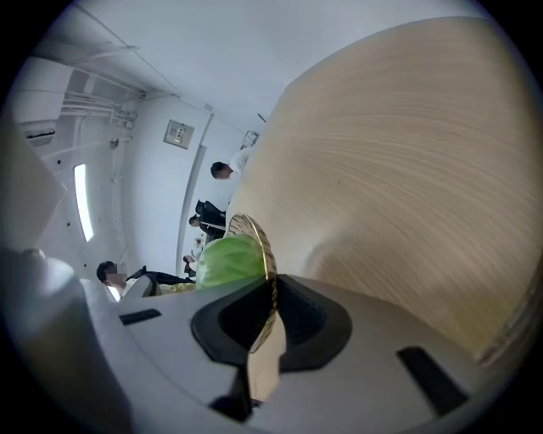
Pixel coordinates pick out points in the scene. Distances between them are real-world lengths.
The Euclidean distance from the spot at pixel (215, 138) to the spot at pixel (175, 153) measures 0.89 m.
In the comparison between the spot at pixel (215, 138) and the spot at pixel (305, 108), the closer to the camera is the spot at pixel (305, 108).
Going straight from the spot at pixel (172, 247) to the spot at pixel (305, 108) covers 4.14 m.
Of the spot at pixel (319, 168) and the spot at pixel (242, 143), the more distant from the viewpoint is the spot at pixel (242, 143).
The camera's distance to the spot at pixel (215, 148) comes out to 2.32 m.
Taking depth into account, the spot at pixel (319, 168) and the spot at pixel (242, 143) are 2.68 m apart.
